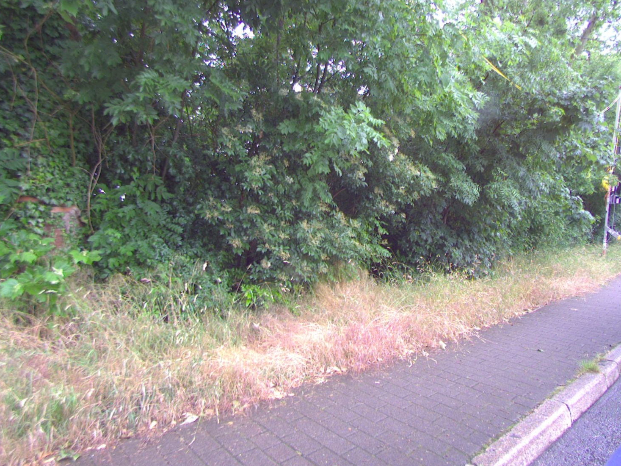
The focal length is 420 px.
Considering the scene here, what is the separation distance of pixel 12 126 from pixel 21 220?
32.3 inches

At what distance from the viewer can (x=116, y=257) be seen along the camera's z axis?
4.18m

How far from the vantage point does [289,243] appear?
197 inches

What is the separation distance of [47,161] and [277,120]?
90.8 inches

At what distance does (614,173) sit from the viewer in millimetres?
14593

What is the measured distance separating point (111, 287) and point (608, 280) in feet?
36.7

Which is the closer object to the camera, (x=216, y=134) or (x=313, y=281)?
(x=216, y=134)

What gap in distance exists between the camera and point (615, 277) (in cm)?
1083

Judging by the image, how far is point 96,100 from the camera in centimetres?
387

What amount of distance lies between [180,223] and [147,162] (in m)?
0.77

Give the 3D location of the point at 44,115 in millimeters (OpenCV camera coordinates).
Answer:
(-2473, -1048, 3865)

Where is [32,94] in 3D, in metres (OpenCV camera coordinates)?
(-2.57, -1.23, 3.84)

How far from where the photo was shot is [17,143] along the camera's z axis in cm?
375

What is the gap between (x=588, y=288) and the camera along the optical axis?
8971 millimetres

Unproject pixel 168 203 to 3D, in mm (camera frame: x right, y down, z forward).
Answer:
(-1561, -313, 4613)

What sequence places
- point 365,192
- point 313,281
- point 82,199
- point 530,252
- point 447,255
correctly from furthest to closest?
1. point 530,252
2. point 447,255
3. point 365,192
4. point 313,281
5. point 82,199

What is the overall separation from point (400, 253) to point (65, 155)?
237 inches

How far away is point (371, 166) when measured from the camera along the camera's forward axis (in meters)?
5.97

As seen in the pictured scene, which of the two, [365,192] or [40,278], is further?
[365,192]

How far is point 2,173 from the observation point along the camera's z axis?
3.76 m

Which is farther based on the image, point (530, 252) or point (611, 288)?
point (530, 252)

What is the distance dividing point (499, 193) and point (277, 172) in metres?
3.93

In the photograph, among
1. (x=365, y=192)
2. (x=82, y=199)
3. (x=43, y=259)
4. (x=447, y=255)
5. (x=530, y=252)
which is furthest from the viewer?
(x=530, y=252)
